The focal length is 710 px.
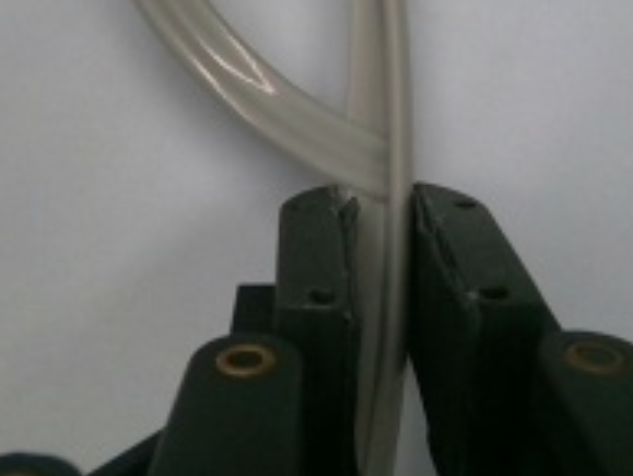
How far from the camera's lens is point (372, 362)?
0.09 meters

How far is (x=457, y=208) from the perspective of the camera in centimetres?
8.8

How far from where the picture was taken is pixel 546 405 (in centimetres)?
7.0

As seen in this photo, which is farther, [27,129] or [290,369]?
[27,129]

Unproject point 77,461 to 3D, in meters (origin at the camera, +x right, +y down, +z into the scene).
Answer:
(-0.036, 0.033, 0.107)

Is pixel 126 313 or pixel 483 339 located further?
pixel 126 313

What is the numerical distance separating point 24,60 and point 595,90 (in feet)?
0.31

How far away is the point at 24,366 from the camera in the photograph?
0.11 m

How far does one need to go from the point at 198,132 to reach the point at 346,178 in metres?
0.03

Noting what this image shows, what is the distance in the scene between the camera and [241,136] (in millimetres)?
105

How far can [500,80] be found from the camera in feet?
0.38

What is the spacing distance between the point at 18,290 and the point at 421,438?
0.215 feet

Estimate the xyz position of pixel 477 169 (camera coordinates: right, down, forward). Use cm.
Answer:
(2.5, -1.1, 11.3)

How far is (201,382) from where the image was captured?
0.07 m

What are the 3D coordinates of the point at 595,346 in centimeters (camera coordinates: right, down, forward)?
(2.7, 1.1, 7.1)

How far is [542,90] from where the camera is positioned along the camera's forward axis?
0.12 meters

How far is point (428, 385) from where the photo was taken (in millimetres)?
85

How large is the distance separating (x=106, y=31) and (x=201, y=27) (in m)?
0.03

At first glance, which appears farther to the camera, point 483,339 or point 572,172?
point 572,172
